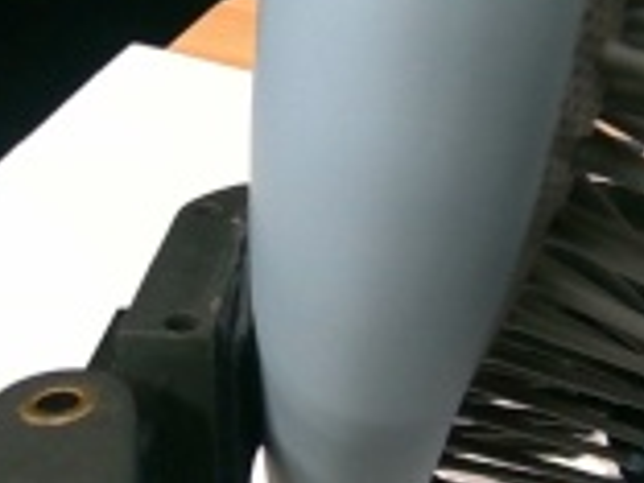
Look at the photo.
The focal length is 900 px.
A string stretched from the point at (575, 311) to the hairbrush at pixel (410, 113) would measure 0.034 m.
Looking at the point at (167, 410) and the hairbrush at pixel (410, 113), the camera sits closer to the hairbrush at pixel (410, 113).
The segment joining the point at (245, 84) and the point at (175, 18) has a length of 0.985 m.
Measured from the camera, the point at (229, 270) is 0.087 m away.
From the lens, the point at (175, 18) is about 1.505 m away.
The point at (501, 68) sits 0.051 m from the camera.
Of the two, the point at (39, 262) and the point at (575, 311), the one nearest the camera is the point at (575, 311).
